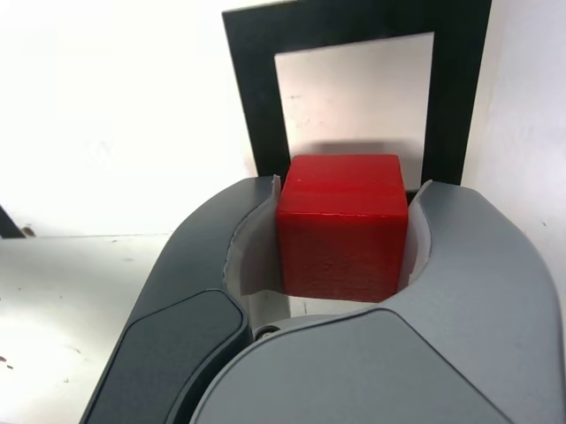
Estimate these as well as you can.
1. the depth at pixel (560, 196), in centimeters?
16.1 cm.
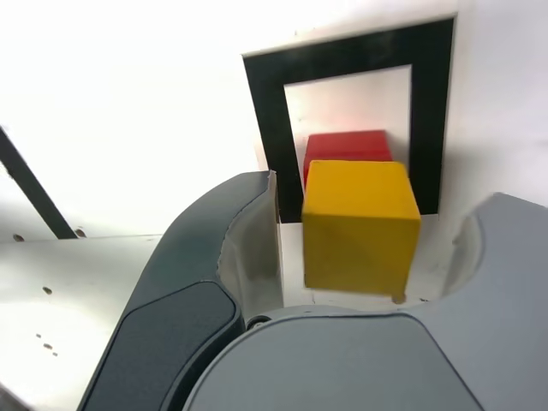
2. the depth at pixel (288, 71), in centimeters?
16.8 cm.
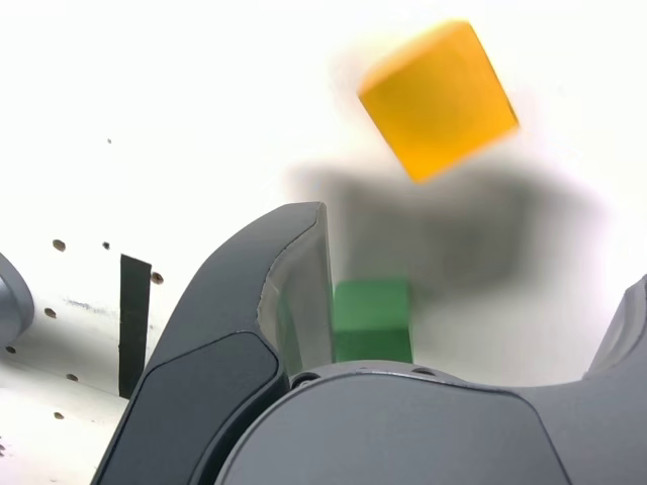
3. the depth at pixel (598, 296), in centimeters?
20.4 cm.
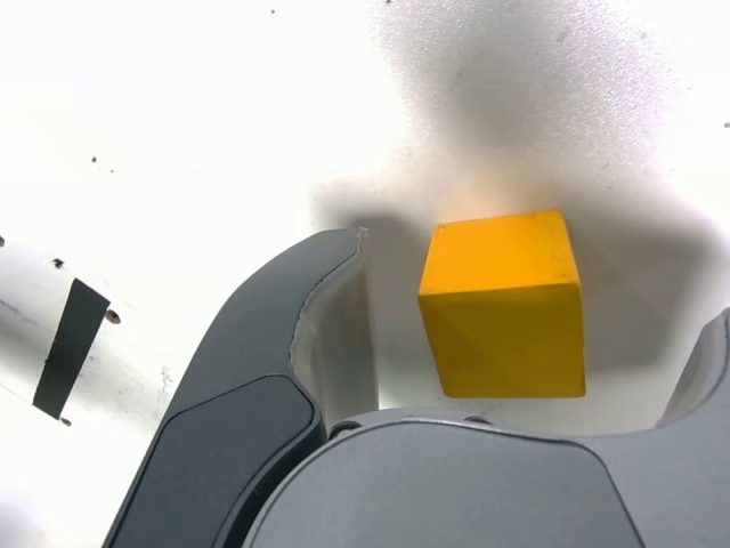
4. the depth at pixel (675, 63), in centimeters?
10.9 cm.
